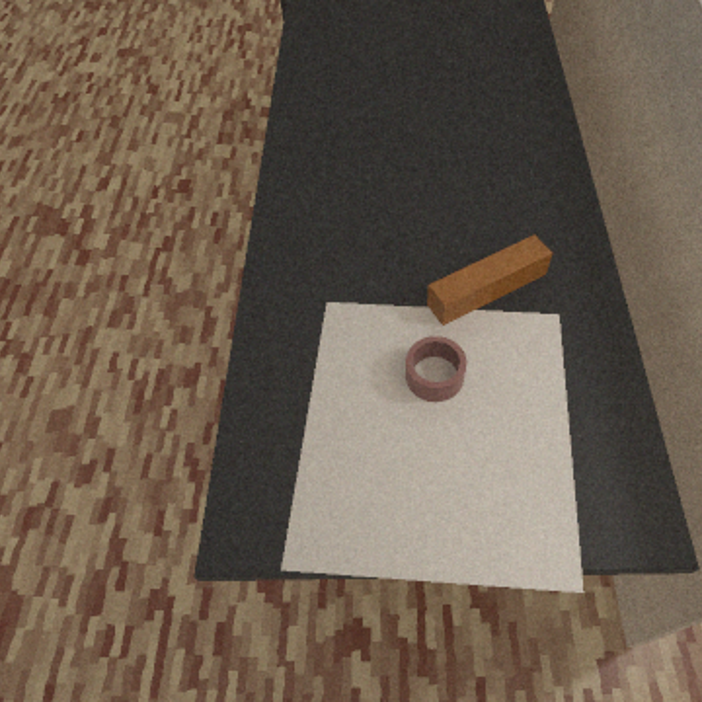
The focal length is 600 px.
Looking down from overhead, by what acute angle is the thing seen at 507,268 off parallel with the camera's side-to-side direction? 28°
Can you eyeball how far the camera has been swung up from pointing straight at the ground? 33°
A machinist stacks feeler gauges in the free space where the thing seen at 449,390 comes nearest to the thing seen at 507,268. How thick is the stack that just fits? 5.5 cm
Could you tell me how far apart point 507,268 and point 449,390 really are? 25.4 cm
